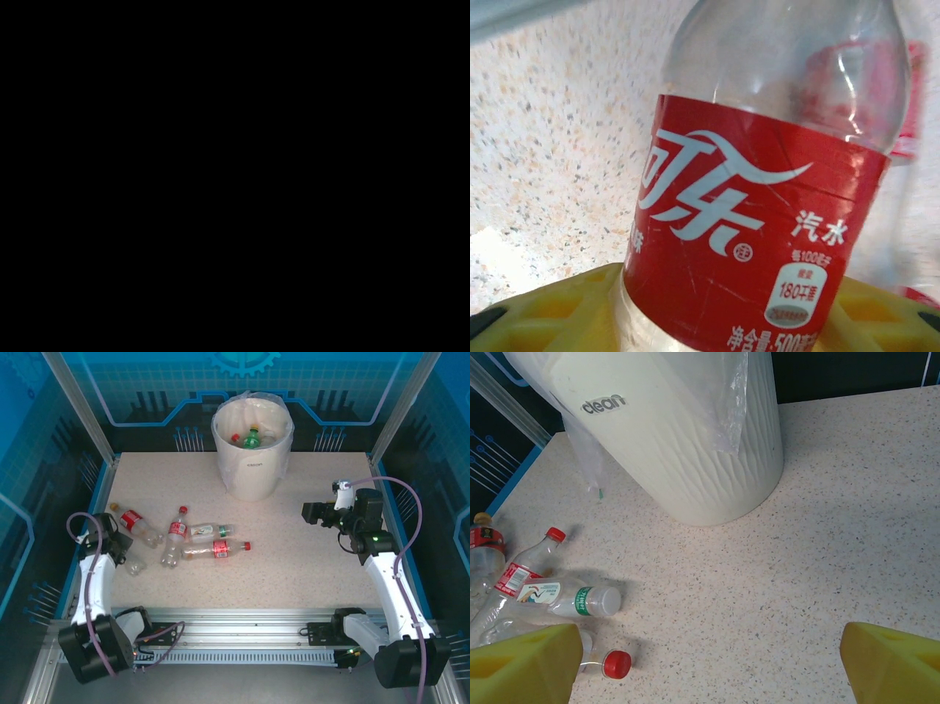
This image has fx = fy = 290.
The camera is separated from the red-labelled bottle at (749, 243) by 5.5 centimeters.
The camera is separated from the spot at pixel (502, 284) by 16.2 centimeters.
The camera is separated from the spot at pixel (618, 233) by 18.0 centimeters.
